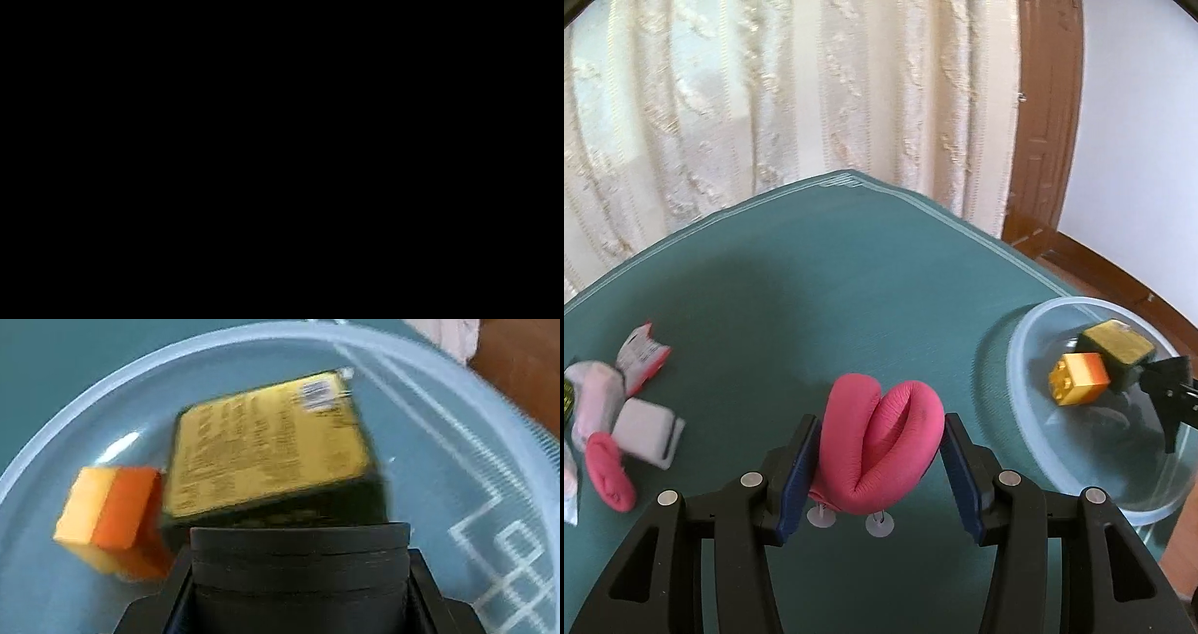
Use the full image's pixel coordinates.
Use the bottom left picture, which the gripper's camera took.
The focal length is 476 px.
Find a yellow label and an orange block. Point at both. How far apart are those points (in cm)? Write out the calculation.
Yellow label: at (270, 444), depth ≈ 14.7 cm
Orange block: at (116, 514), depth ≈ 15.5 cm
Gap across the image ≈ 6.0 cm
Depth gap = 15.5 − 14.7 = 0.8 cm
Total distance = √(gap across the image² + depth gap²) = √(6.0² + 0.8²) = 6.1 cm
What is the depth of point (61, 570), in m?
0.183
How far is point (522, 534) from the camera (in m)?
0.150
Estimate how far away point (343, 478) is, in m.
0.129
